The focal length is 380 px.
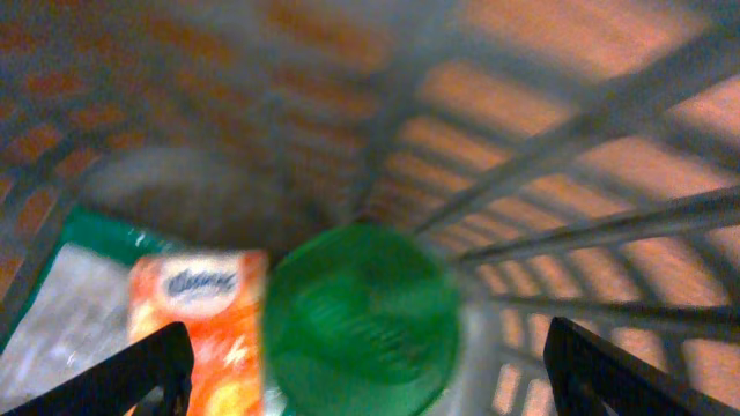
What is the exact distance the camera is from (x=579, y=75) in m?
0.262

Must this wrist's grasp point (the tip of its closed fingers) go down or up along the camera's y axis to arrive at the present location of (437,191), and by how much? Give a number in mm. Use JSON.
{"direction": "up", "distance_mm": 45}

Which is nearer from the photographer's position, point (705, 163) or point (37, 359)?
point (37, 359)

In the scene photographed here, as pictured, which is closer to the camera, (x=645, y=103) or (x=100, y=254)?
(x=100, y=254)

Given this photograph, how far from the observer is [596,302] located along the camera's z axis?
24.1cm

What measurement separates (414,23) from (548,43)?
3.80 inches

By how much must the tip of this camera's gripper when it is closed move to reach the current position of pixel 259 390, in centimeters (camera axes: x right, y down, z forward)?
(-4.7, 4.4, 6.4)

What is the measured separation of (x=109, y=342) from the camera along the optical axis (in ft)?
0.561

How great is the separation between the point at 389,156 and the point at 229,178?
0.101 meters

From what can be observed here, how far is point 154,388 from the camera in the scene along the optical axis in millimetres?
80

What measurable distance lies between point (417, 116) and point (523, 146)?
0.242 ft

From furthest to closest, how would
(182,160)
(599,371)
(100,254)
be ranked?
(182,160), (100,254), (599,371)

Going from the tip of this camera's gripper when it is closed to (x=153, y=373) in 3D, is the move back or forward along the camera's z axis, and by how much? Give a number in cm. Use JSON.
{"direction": "back", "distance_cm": 1.7}

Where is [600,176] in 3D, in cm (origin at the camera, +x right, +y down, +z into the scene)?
(15.6, -2.2, 25.4)

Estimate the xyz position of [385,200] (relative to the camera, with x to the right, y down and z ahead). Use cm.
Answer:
(0.9, -0.5, 23.8)

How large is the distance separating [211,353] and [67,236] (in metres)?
0.099

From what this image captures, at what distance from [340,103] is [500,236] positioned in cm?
13.5

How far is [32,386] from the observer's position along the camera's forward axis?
167mm

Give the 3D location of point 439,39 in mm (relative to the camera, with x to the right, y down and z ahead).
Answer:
(47, -116, 257)

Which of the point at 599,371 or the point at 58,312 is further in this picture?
the point at 58,312

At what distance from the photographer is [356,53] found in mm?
251

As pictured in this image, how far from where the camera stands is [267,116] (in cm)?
23.9

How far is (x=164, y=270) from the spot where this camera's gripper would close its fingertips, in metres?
0.105

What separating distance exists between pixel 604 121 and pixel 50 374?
0.348 m

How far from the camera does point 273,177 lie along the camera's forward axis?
0.769 feet

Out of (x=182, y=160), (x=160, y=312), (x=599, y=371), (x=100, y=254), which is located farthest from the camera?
(x=182, y=160)

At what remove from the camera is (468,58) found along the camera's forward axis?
0.257 m
